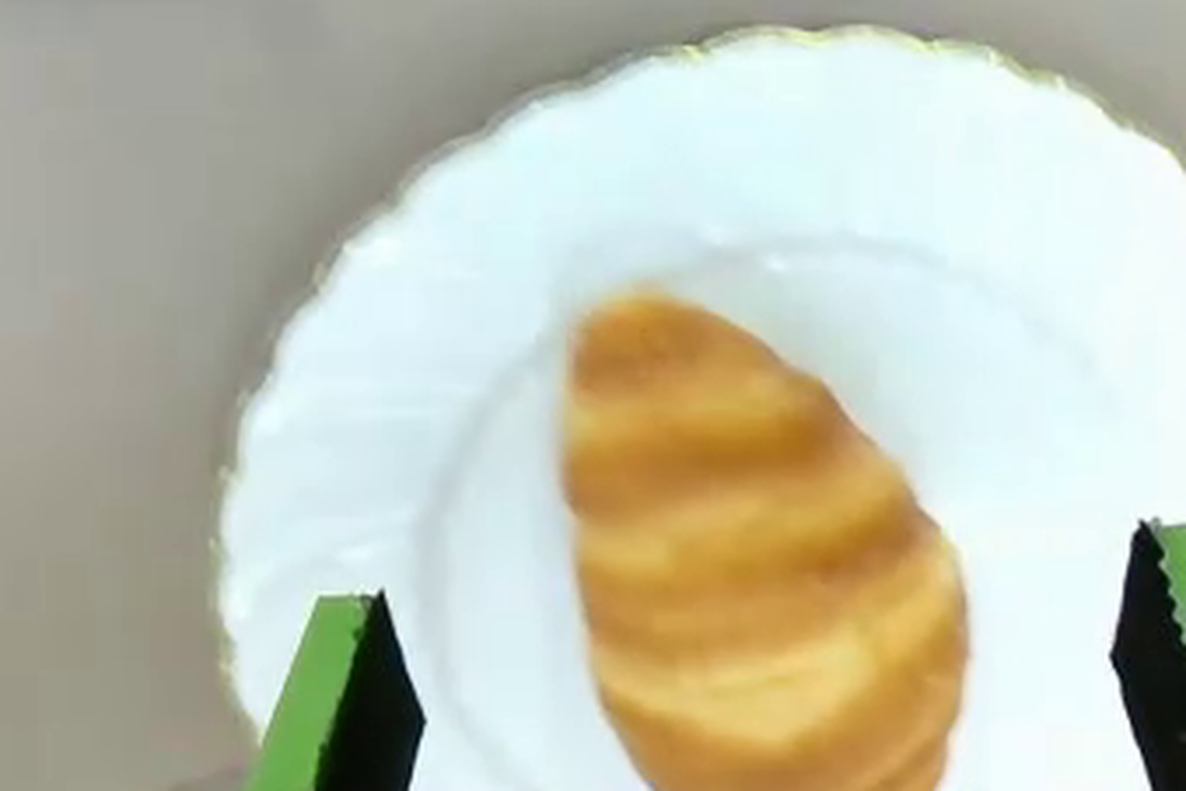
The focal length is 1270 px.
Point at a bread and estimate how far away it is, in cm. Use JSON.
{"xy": [767, 593], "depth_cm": 20.5}
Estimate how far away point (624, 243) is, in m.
0.221
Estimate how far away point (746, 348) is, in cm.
21.9
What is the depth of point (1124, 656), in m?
0.131
